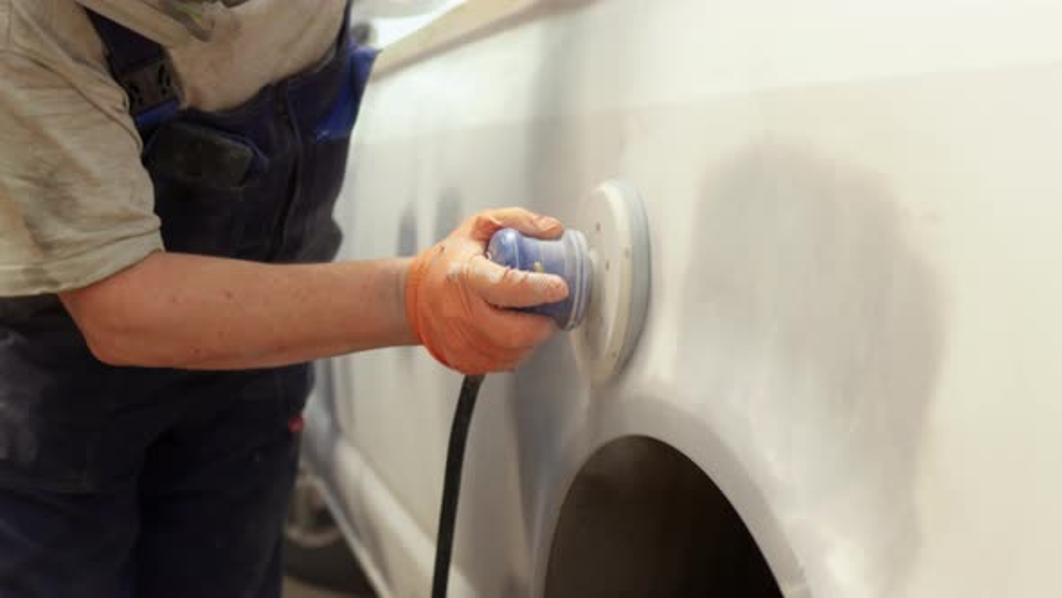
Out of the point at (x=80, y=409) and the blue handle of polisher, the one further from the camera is the point at (x=80, y=409).
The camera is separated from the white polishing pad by 101.3 centimetres.
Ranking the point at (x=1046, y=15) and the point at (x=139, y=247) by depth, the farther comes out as the point at (x=139, y=247).
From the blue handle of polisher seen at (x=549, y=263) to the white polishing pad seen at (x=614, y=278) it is 6.0 centimetres.
